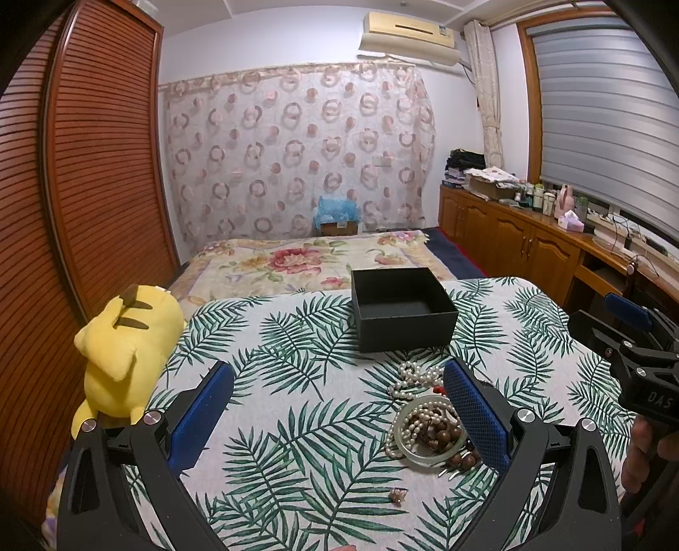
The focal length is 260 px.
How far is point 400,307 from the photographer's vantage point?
41.7 cm

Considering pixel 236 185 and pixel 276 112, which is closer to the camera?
pixel 276 112

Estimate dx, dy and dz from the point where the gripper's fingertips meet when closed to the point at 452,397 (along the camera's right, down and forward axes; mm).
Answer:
(50, 13, -31)

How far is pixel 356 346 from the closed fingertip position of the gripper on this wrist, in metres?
0.220

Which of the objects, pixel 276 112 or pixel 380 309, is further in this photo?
pixel 276 112

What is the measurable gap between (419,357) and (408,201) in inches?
84.56

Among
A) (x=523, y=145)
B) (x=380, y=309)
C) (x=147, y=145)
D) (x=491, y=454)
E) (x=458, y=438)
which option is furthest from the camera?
(x=523, y=145)

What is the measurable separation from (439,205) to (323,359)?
2.382m

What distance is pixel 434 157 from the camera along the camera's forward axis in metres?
2.074

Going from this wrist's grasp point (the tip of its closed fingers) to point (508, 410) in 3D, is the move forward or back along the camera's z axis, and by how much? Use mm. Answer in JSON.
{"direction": "back", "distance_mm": 64}

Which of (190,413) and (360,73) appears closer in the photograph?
(190,413)

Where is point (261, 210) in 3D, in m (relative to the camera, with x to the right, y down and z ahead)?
(-0.667, -0.670, 2.090)

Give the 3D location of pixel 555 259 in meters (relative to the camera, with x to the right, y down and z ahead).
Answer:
(1.193, -0.162, 1.068)

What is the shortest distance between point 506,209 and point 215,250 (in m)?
1.838

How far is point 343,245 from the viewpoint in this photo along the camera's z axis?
1438 millimetres

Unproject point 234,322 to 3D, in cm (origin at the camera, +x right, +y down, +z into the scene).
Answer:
(-17.1, 5.6, 39.9)

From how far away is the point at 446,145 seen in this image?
2019mm

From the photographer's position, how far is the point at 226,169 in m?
1.869

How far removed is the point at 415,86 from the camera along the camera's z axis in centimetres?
170.5

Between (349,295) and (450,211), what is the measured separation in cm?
206.8

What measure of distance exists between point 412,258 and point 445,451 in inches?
46.00

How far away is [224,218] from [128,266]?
4.548ft

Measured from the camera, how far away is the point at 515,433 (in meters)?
0.058

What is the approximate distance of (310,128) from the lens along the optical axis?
6.026 feet

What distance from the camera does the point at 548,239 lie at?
1.107 meters

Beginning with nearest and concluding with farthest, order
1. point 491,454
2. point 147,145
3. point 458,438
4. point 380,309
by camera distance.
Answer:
1. point 491,454
2. point 458,438
3. point 380,309
4. point 147,145

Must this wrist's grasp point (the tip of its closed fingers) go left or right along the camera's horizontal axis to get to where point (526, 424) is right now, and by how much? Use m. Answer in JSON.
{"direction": "right", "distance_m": 0.057}
